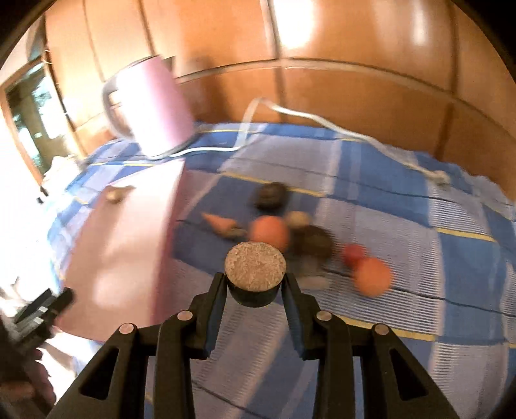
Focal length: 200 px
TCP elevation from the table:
6 centimetres
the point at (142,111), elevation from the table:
12 centimetres
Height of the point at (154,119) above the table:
9 centimetres
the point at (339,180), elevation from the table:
0 centimetres
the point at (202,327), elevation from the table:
10 centimetres
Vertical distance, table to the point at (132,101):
15 centimetres
